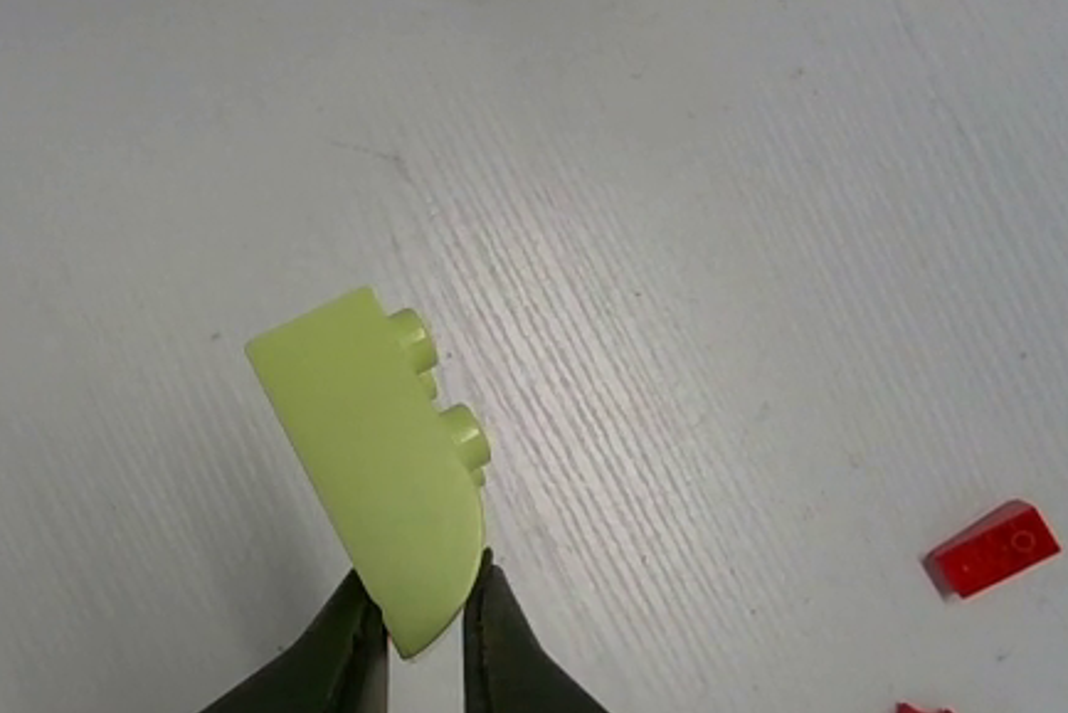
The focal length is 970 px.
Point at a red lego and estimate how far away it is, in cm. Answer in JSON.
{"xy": [1010, 541], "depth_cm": 29.2}
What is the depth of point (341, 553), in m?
0.294
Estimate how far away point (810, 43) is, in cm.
31.4
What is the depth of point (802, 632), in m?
0.300
